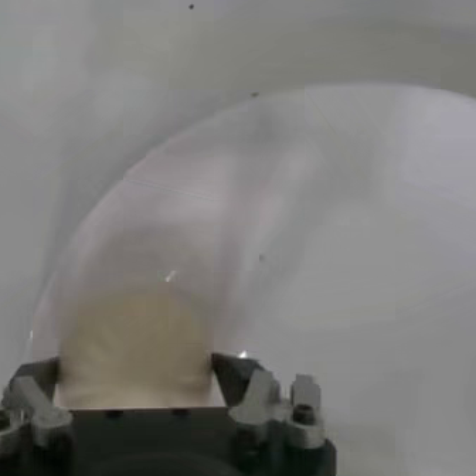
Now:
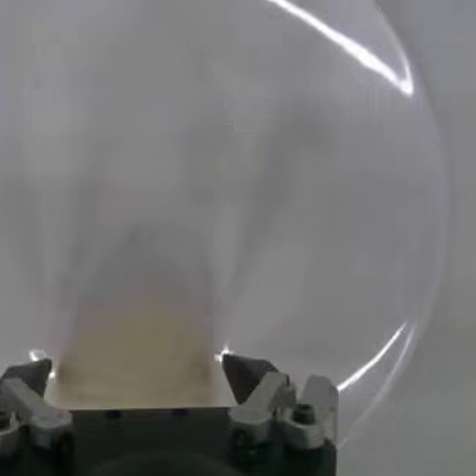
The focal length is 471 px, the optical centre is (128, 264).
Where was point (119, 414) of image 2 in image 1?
on the gripper
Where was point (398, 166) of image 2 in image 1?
out of view
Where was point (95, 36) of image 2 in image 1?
[325, 226]
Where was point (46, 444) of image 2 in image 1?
on the gripper
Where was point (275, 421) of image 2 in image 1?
on the gripper
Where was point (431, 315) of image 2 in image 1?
out of view
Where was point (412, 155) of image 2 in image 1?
out of view
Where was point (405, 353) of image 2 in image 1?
out of view
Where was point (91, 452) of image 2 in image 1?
on the gripper
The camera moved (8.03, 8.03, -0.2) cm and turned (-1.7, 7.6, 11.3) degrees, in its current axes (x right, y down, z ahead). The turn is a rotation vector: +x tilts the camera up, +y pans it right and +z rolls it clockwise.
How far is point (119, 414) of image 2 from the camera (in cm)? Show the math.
Same point in image 1: it moves with the camera, so can't triangulate
Depth by eye: about 16.4 cm
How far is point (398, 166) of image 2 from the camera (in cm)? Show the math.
Same point in image 1: out of view, so can't triangulate
Depth by eye: about 25.8 cm
